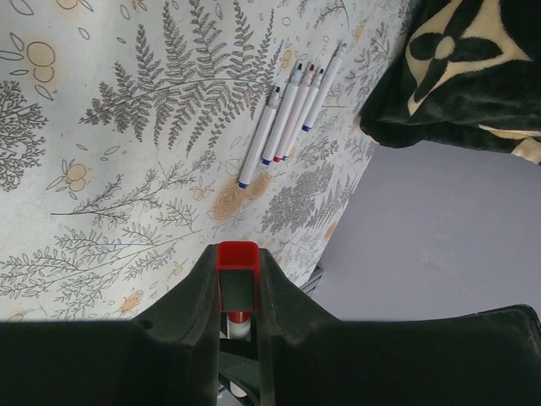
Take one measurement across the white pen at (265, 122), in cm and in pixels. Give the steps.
True size ≈ 8.7 cm
Opposite edges: (241, 188), (279, 87)
Size in the image = √((279 − 241)² + (188 − 87)²) = 108 px
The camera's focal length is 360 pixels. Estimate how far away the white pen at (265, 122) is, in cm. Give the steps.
Distance = focal length × true size / size in the image = 360 × 8.7 / 108 = 29.0 cm
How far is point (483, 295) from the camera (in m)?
0.607
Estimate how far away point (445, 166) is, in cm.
59.8
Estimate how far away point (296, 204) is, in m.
0.451
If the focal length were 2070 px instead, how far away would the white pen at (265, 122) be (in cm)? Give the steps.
Distance = focal length × true size / size in the image = 2070 × 8.7 / 108 = 166.8 cm
